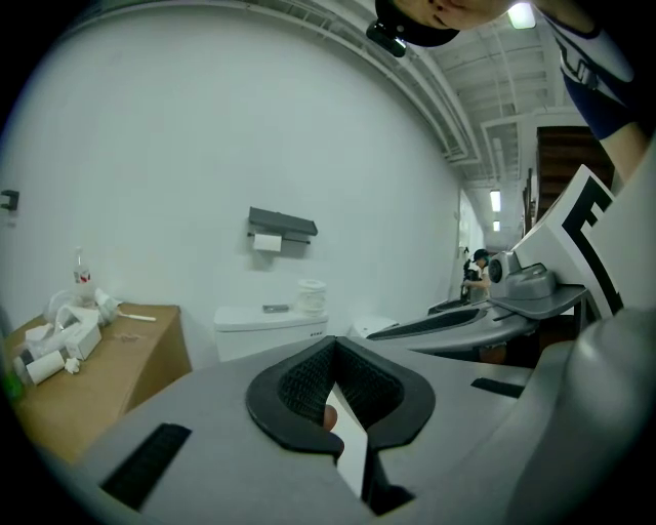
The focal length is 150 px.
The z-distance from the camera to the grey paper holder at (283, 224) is 588 millimetres.
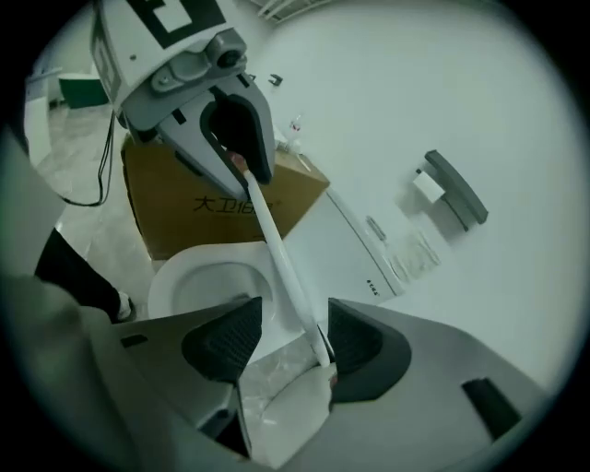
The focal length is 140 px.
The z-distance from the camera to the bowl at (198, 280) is 375 millimetres.
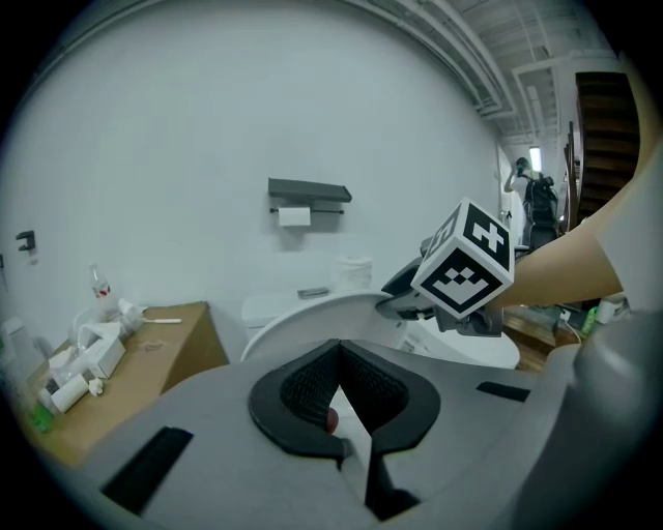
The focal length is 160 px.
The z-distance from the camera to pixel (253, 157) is 445 millimetres.
